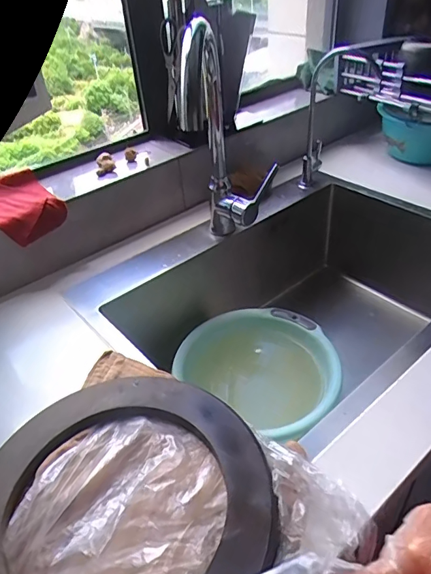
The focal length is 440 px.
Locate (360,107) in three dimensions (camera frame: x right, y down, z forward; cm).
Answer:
(31.8, -39.6, 97.7)

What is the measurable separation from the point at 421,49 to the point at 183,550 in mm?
877

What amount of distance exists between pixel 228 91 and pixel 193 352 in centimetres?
52.1

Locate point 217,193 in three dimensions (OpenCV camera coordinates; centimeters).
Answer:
(0.3, -15.9, 75.3)

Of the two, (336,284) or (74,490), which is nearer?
(74,490)

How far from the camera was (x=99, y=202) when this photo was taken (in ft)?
2.513

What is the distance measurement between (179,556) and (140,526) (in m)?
0.043

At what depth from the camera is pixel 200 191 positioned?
86.0 cm

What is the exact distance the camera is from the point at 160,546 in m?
0.384

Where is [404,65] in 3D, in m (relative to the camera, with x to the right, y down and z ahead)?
(0.340, -0.398, 0.798)

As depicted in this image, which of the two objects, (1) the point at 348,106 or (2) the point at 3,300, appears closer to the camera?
(2) the point at 3,300

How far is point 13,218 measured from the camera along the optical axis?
65.4cm

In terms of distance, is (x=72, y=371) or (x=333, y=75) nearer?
(x=72, y=371)

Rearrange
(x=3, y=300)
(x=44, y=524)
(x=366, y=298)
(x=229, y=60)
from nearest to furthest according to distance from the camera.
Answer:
(x=44, y=524)
(x=3, y=300)
(x=229, y=60)
(x=366, y=298)

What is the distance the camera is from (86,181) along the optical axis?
753mm

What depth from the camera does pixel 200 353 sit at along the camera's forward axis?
0.839m

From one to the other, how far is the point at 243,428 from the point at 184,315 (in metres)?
0.563

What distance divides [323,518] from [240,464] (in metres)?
0.085

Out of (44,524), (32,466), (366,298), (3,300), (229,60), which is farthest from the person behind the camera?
(366,298)

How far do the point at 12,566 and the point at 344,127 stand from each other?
1042 millimetres

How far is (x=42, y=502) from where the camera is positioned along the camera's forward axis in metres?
0.411

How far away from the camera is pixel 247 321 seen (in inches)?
31.38

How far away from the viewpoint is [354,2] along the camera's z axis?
108.4 cm
